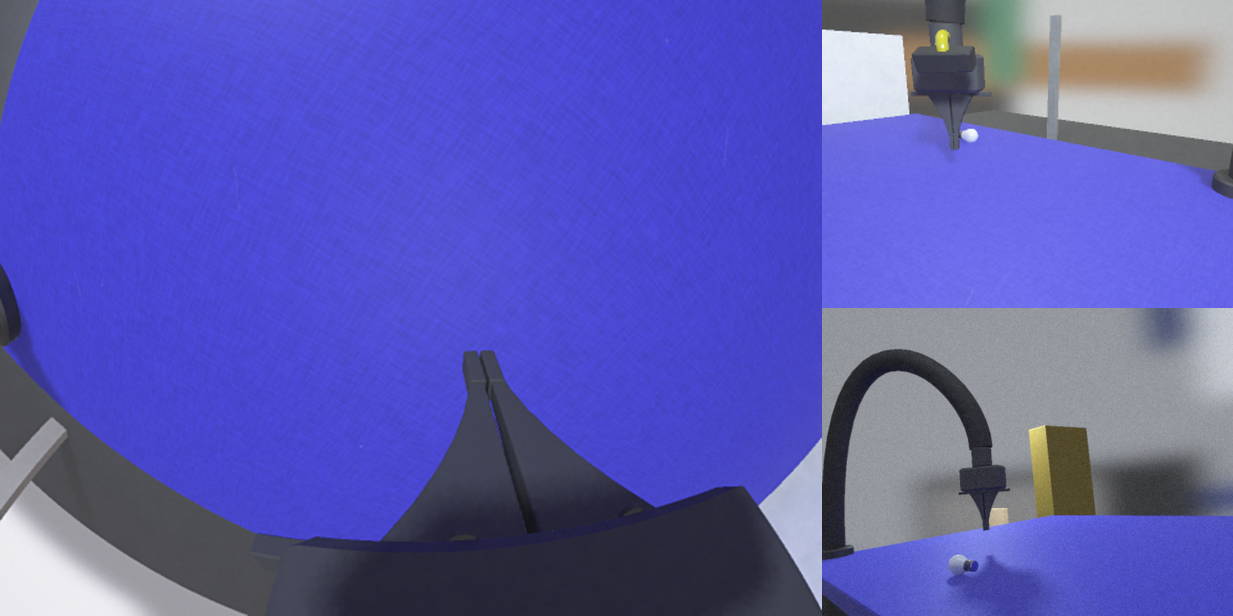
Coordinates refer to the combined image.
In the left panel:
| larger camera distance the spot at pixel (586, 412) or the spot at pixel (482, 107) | spot at pixel (586, 412) |
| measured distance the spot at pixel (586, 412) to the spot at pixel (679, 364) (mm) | 74 |
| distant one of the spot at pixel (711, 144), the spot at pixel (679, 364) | spot at pixel (679, 364) |
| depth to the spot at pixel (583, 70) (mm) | 125 |
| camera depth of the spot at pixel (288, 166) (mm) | 148 |
